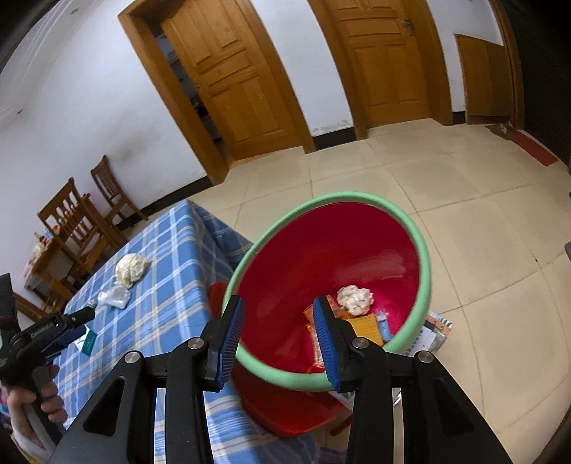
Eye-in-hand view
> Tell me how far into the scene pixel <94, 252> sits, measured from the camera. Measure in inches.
46.4 inches.
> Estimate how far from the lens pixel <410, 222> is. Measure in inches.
8.2 inches.
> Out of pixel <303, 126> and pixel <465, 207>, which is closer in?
Pixel <465, 207>.
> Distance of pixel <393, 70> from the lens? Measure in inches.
49.1 inches.
